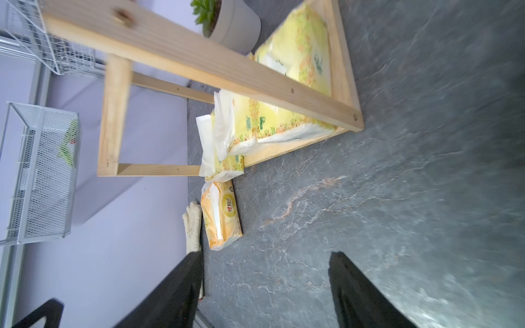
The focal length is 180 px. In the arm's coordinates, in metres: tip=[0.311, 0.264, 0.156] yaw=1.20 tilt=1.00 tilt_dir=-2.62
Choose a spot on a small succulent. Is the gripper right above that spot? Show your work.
Small succulent: pixel (206, 12)
Where the gripper would land: (376, 223)
Error right in the image: about -0.218 m
Error up in the image: about 0.309 m
Image right, in the arm's axes = (cos(yaw), sin(yaw)) = (cos(1.20), sin(1.20)) = (0.362, 0.932)
Image up, in the arm's axes = (-sin(yaw), cos(yaw)) = (-0.932, 0.362)
Move = error right * image right + error up * image up = -0.218 * (0.362, 0.932) + 0.309 * (-0.932, 0.362) = (-0.367, -0.091) m
New position = tip + move = (0.311, 0.264) + (-0.367, -0.091) = (-0.056, 0.173) m
Length of the move = sqrt((-0.367)^2 + (-0.091)^2) = 0.378 m
Lined up (within 0.02 m)? 0.378 >= 0.02, so no
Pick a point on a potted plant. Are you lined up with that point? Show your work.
Potted plant: pixel (232, 30)
Where the gripper would land: (376, 223)
Error right in the image: about -0.195 m
Error up in the image: about 0.285 m
Image right, in the arm's axes = (cos(yaw), sin(yaw)) = (cos(1.20), sin(1.20)) = (0.362, 0.932)
Image up, in the arm's axes = (-sin(yaw), cos(yaw)) = (-0.932, 0.362)
Move = error right * image right + error up * image up = -0.195 * (0.362, 0.932) + 0.285 * (-0.932, 0.362) = (-0.336, -0.079) m
New position = tip + move = (0.311, 0.264) + (-0.336, -0.079) = (-0.025, 0.185) m
Length of the move = sqrt((-0.336)^2 + (-0.079)^2) = 0.345 m
Lined up (within 0.02 m)? 0.345 >= 0.02, so no
